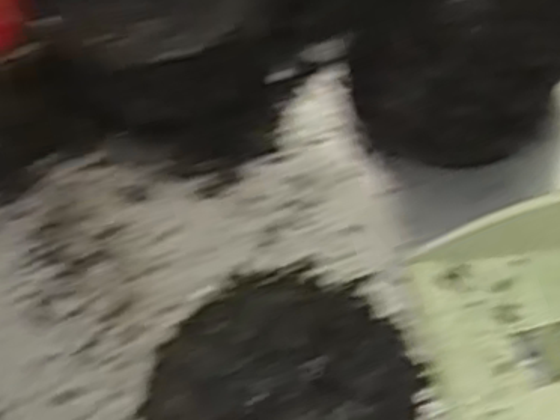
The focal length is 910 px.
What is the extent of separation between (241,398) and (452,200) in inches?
10.93

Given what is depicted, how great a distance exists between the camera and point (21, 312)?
0.766m

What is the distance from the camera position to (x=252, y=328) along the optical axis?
0.704 metres

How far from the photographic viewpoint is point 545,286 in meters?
0.749

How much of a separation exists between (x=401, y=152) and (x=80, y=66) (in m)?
0.295

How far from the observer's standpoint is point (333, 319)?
704mm

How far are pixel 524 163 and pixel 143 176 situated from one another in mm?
359

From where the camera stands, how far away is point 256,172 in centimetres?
83.4

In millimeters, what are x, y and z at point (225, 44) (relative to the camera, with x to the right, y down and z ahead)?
(-46, -146, 818)

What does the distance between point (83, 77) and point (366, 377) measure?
371 millimetres

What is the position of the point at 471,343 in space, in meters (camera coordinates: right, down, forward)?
(0.157, 0.109, 0.722)

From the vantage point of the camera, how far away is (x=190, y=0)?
31.55 inches

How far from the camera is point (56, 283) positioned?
0.783 meters

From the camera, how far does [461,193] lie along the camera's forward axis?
32.52 inches

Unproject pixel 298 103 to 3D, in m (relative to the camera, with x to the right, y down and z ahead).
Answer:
(0.020, -0.103, 0.881)

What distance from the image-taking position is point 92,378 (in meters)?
0.736
